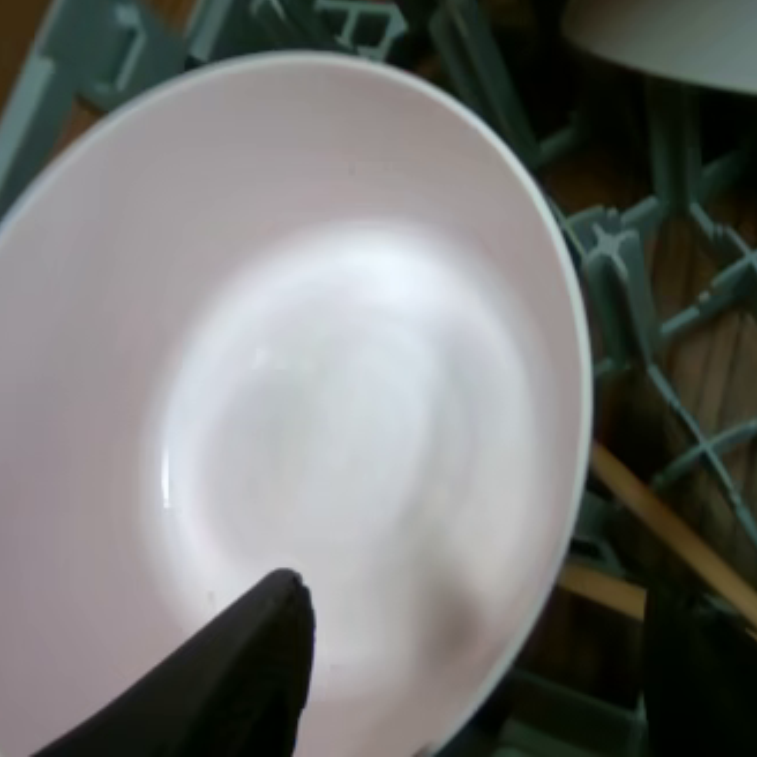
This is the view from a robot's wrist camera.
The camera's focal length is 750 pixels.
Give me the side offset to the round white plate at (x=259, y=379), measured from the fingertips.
Left: 0.048 meters.
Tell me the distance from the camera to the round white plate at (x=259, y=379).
0.165 meters.
